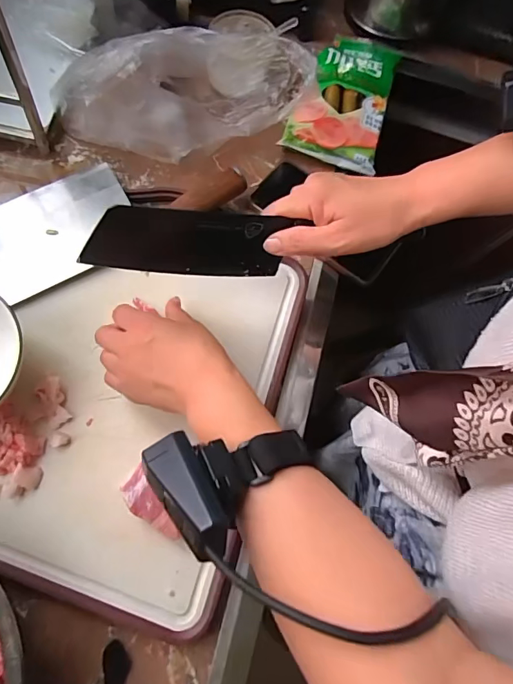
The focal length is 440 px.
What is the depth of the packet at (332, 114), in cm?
53.8
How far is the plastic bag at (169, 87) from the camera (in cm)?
46.6
